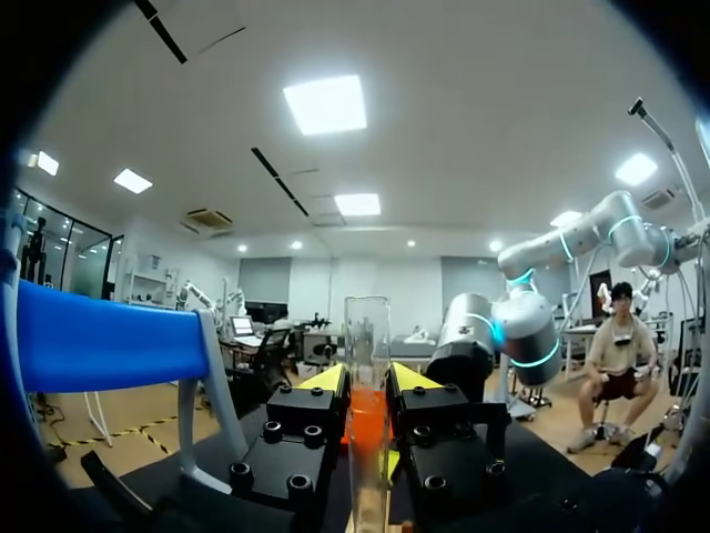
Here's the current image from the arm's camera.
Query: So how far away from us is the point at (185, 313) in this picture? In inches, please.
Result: 7.6 inches
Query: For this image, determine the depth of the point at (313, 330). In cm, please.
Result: 437.9 centimetres
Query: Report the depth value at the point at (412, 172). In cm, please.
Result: 248.4 centimetres
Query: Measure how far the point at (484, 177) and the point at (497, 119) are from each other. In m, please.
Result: 0.976 metres
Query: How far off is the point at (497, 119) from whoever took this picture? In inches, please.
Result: 57.5 inches
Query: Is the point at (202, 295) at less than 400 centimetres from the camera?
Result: yes
